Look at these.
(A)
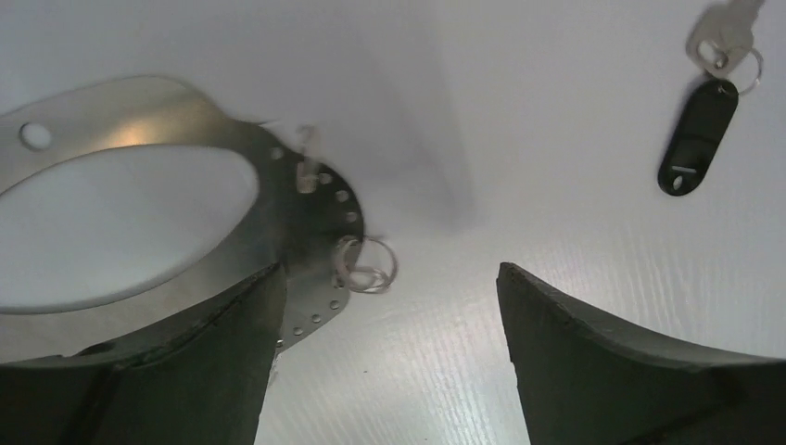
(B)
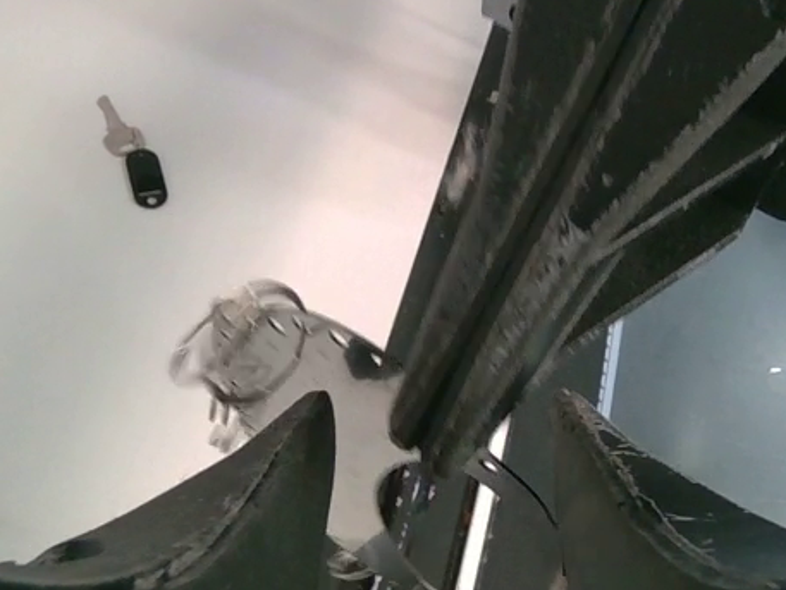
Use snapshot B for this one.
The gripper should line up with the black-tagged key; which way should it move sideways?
left
